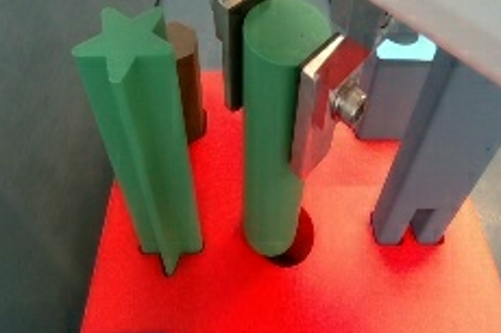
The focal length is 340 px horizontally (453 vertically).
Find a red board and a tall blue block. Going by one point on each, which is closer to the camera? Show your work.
Red board: pixel (221, 325), depth: about 17.8 cm
Tall blue block: pixel (445, 151), depth: about 15.5 cm
Comparison: 15.5 < 17.8
Closer to the camera: tall blue block
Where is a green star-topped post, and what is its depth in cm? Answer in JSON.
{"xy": [138, 129], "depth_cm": 12.8}
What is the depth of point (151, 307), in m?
0.181
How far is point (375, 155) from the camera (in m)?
0.234
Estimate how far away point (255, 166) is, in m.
0.159
